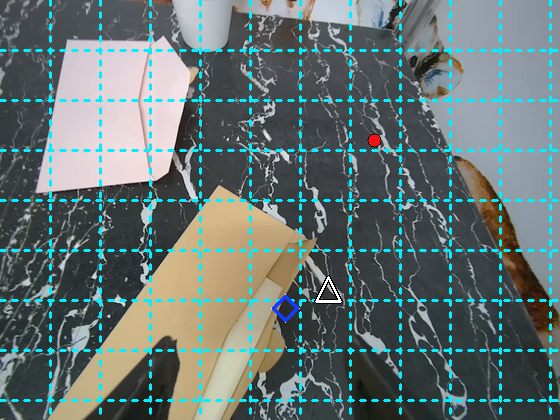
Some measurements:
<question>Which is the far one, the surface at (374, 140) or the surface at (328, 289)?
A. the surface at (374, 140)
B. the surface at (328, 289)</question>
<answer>A</answer>
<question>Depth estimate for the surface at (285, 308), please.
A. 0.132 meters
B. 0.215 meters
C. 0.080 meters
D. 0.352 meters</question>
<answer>B</answer>
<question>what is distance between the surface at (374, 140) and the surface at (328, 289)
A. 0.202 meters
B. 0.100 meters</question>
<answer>A</answer>
